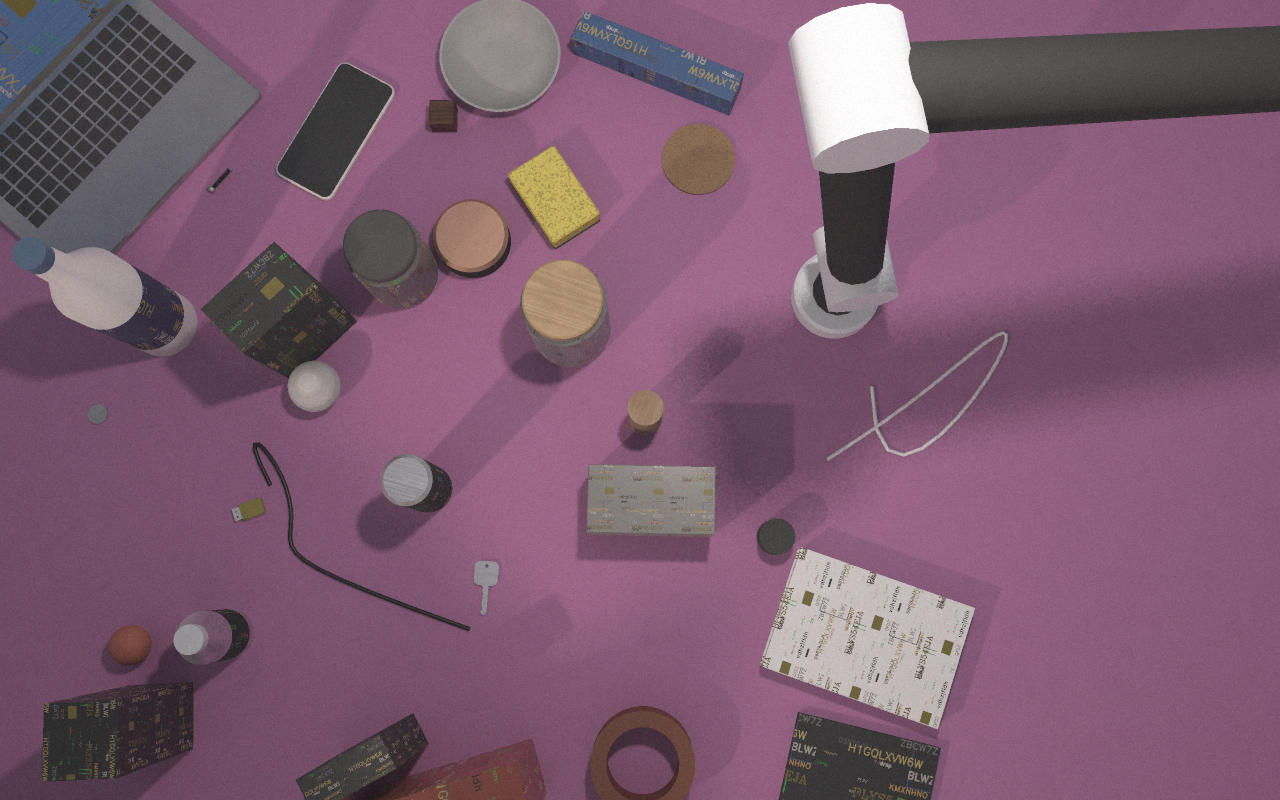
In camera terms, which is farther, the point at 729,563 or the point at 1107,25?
the point at 1107,25

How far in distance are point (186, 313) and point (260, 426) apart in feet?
0.49

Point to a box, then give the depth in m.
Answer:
[657,63], 1.353 m

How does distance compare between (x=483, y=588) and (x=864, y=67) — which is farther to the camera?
(x=483, y=588)

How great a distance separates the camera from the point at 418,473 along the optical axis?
1194mm

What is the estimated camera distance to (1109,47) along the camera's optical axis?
29.59 inches

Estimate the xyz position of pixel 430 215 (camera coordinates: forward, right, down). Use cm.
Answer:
(137.1, -24.2, -21.3)

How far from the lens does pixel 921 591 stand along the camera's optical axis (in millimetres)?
1281

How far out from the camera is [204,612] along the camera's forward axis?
1.22 meters

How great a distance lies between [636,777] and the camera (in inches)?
50.41

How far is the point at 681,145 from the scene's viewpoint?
1.38m

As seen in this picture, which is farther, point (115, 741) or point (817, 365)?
point (817, 365)

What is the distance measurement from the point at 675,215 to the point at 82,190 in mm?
682

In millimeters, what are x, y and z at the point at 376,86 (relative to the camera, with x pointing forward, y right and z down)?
(1386, -307, -366)

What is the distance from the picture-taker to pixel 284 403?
1.34 metres

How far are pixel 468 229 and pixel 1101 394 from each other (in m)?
0.74

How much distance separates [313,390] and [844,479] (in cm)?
59.2

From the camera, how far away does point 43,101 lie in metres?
1.38
